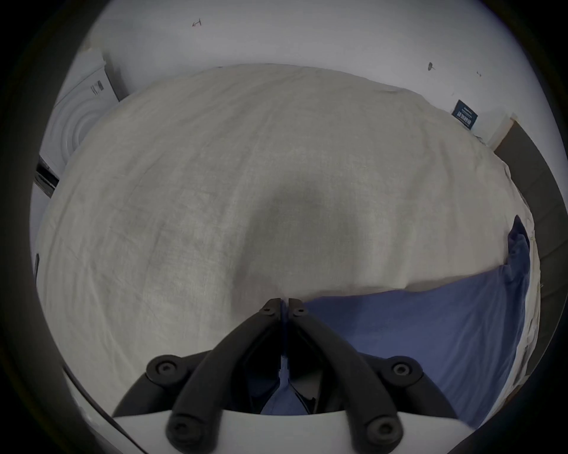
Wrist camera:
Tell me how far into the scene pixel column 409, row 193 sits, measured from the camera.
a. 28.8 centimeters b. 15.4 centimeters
b.
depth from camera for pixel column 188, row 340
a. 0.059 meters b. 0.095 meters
b.
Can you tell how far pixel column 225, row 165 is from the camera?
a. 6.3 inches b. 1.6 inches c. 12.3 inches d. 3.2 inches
a.
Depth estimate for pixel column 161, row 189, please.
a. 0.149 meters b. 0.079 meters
a.
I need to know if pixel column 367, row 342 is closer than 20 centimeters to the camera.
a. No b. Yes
b.
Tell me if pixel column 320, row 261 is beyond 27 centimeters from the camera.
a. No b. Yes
a.
